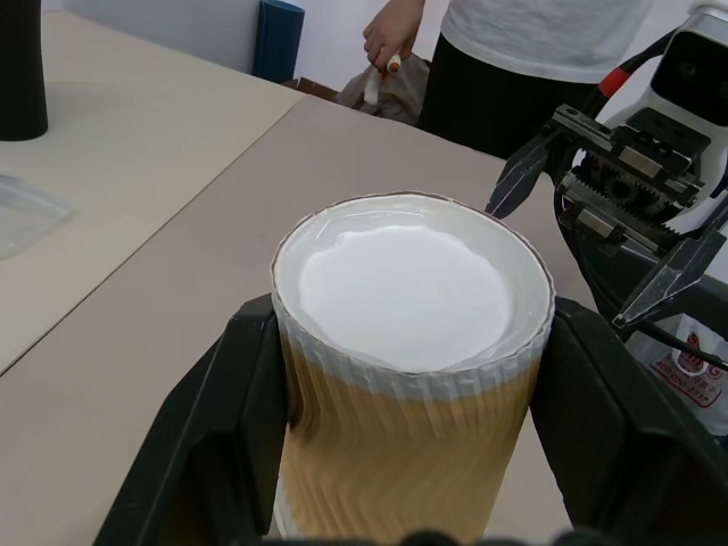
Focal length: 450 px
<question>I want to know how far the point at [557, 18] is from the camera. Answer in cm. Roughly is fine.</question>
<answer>71 centimetres</answer>
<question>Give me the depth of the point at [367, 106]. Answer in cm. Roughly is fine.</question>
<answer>112 centimetres</answer>
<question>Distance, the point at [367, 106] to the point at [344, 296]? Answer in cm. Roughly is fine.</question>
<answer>112 centimetres</answer>
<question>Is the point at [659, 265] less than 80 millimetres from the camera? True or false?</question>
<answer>false</answer>
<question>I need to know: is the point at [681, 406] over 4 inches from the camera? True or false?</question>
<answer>false</answer>
